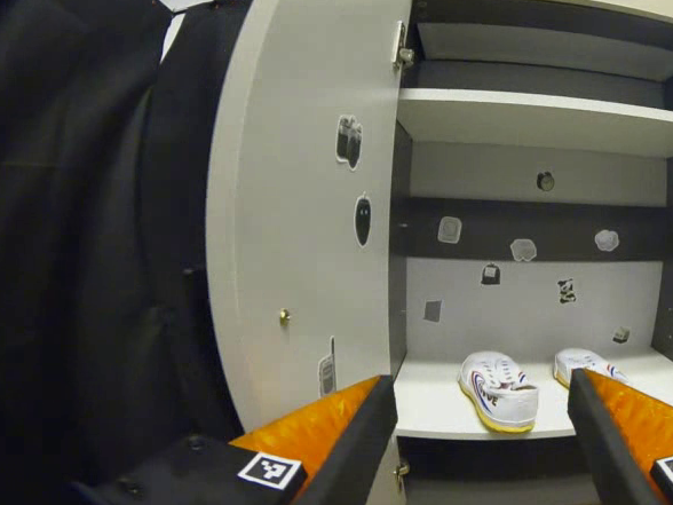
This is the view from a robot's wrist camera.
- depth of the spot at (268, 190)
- 162 millimetres.
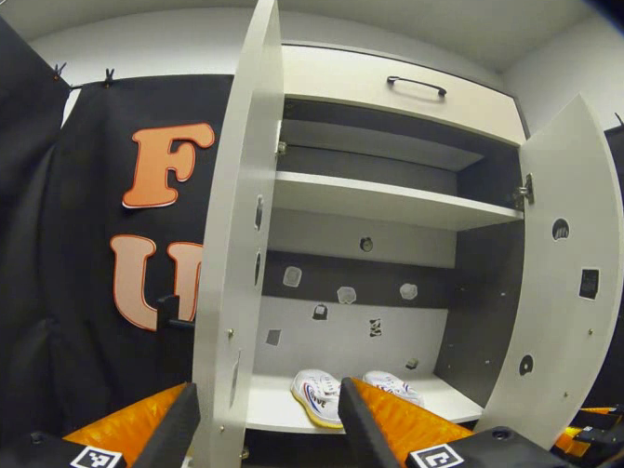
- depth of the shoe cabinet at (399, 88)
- 484 millimetres.
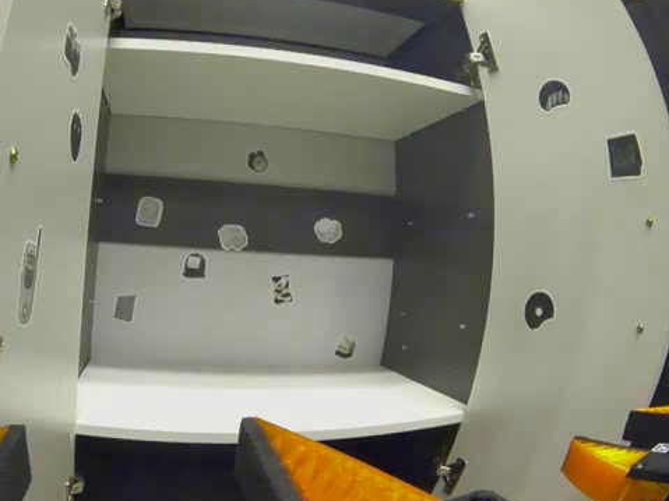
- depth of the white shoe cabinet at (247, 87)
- 512 millimetres.
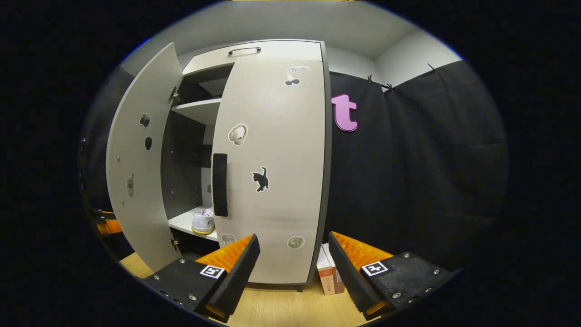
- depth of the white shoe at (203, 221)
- 401 millimetres.
